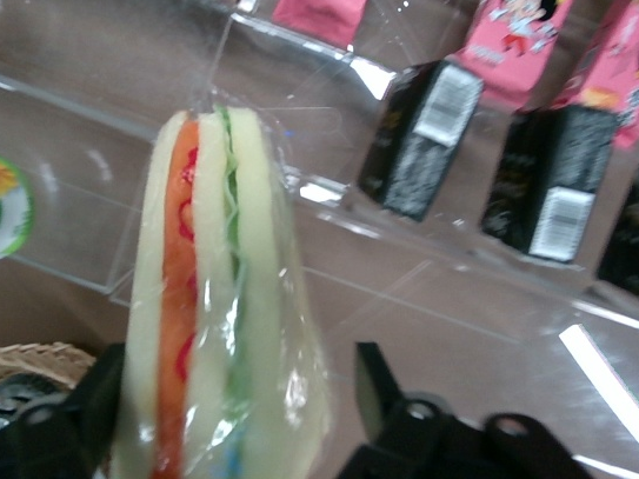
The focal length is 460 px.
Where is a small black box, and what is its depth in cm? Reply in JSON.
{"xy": [433, 99], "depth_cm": 20.2}
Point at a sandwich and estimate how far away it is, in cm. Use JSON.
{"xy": [225, 387], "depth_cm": 12.6}
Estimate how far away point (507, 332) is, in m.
0.365
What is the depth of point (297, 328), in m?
0.140
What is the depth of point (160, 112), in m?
0.346
